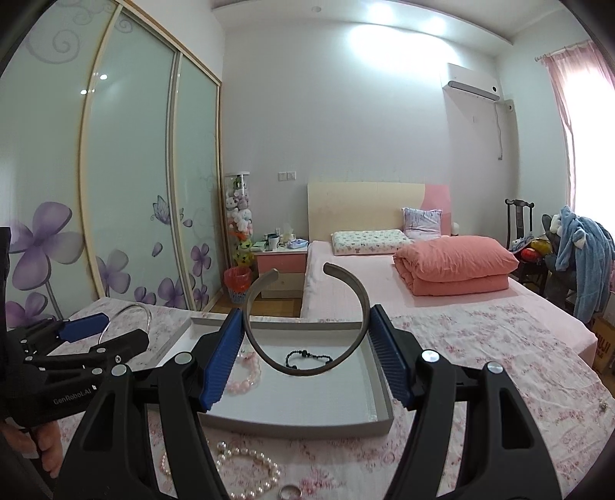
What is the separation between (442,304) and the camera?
1.030 meters

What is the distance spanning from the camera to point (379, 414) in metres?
0.221

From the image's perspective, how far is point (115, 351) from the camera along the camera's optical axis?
10.9 centimetres

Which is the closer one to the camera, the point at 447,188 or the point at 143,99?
the point at 143,99

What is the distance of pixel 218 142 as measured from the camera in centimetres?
214.9

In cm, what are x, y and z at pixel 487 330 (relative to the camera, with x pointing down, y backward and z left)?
(15.9, -34.3, -35.3)

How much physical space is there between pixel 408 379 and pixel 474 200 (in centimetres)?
287.0

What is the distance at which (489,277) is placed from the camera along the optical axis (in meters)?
1.031

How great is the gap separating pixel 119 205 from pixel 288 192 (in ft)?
5.215

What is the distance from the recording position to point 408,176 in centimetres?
217.0

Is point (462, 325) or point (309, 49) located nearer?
point (462, 325)

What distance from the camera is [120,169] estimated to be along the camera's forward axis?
93.1 centimetres

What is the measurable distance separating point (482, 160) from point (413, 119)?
0.978 m

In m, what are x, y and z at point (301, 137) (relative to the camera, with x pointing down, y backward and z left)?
(-1.098, -2.145, 0.059)

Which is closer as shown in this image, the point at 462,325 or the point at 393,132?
the point at 462,325

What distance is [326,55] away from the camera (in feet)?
6.206

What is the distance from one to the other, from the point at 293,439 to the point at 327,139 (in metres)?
2.331
